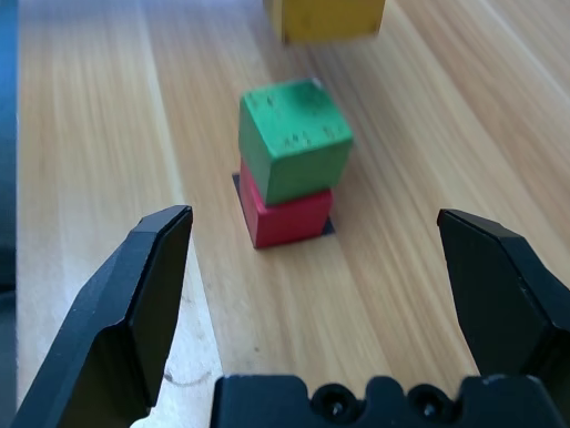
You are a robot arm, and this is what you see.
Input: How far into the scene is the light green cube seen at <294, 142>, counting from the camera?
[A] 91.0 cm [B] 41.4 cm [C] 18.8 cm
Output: [C] 18.8 cm
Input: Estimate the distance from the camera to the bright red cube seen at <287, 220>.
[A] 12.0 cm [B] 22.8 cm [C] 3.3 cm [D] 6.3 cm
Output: [B] 22.8 cm
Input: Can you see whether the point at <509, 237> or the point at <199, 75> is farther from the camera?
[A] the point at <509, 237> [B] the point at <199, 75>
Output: [B] the point at <199, 75>
